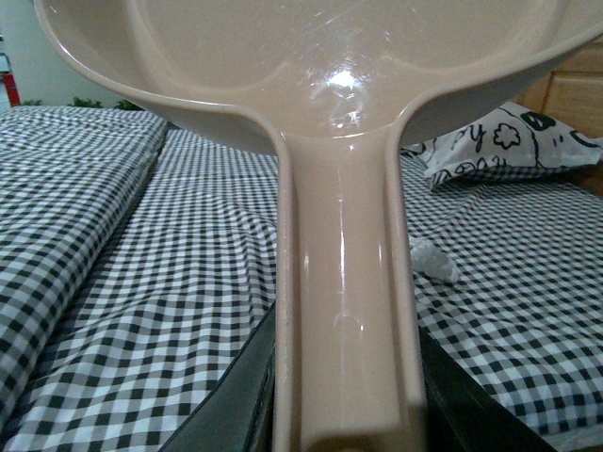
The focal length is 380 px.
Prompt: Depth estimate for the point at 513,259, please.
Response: Close to 0.60 metres.

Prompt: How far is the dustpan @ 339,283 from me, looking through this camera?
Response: The dustpan @ 339,283 sits about 0.08 metres away.

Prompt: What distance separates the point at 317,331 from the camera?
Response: That's 0.08 metres.

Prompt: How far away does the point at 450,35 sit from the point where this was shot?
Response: Estimated at 0.16 metres.

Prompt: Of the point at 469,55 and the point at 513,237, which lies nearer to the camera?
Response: The point at 469,55 sits closer.

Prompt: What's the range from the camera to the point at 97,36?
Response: Approximately 0.16 metres.

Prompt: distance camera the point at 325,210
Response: About 0.09 metres.

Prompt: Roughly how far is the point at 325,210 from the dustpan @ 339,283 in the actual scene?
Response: It comes to 0.02 metres.

